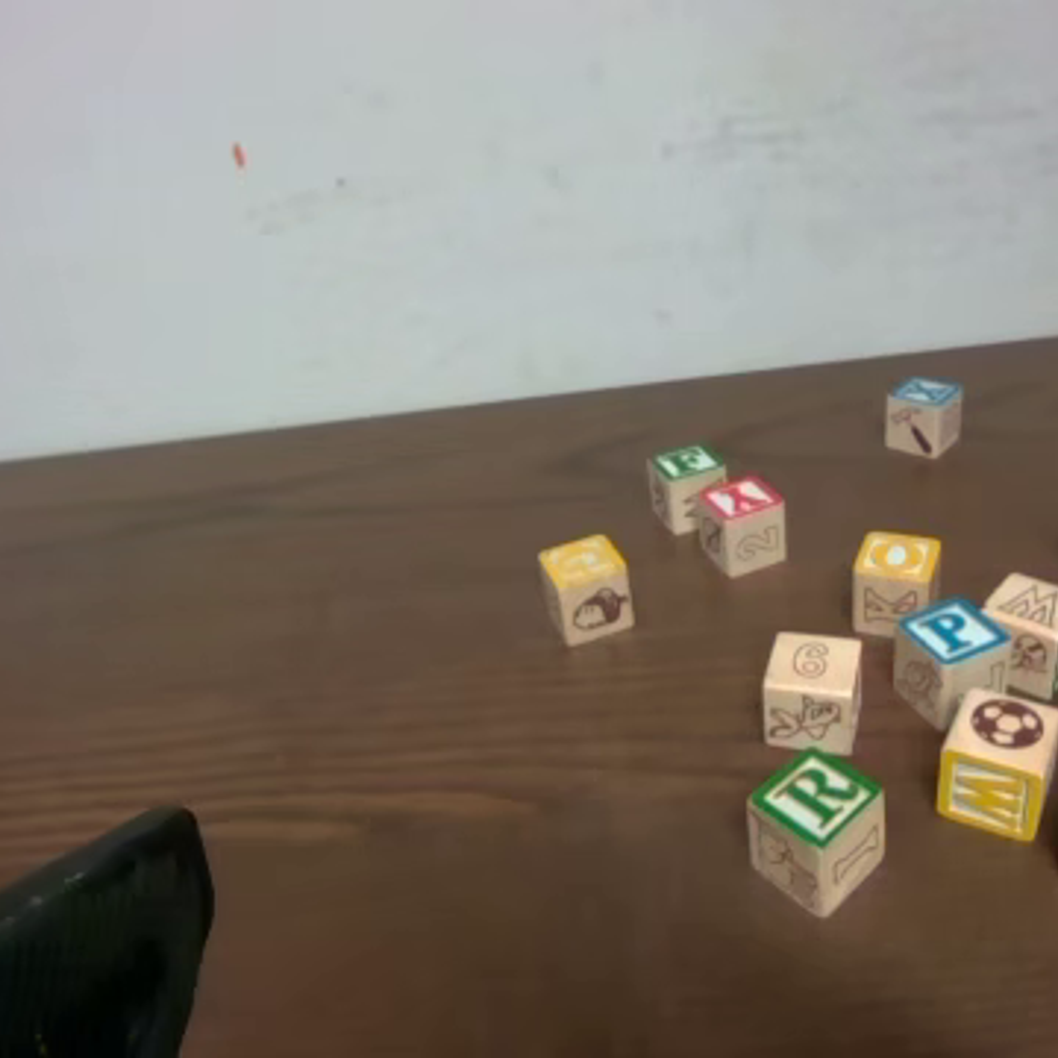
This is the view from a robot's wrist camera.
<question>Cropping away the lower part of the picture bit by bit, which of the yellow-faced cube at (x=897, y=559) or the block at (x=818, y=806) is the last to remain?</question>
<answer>the yellow-faced cube</answer>
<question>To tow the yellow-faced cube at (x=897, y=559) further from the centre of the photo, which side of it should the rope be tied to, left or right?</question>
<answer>right</answer>
